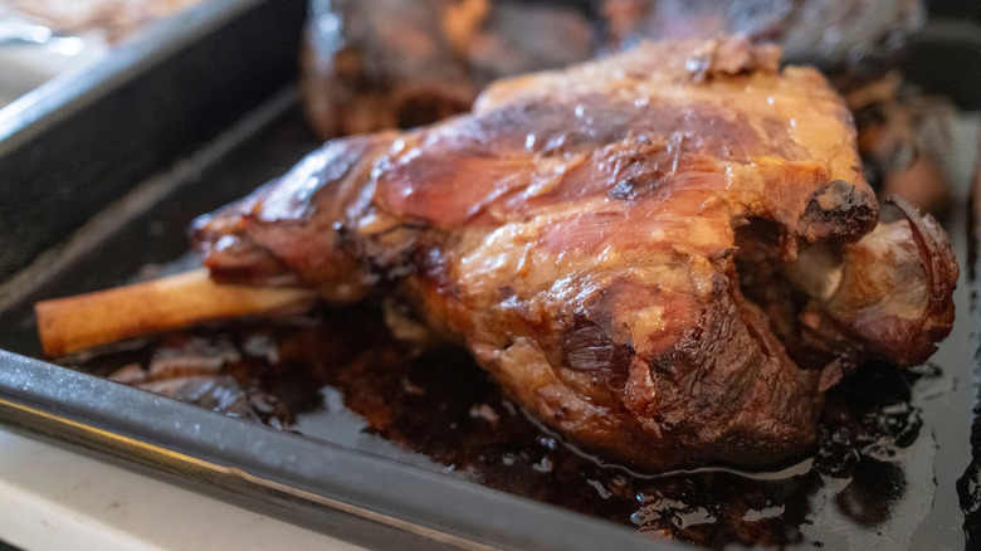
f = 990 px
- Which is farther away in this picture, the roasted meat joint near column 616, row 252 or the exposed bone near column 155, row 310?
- The exposed bone
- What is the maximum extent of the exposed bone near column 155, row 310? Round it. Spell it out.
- Ten centimetres
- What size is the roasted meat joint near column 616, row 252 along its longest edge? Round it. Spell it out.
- Twenty-seven centimetres
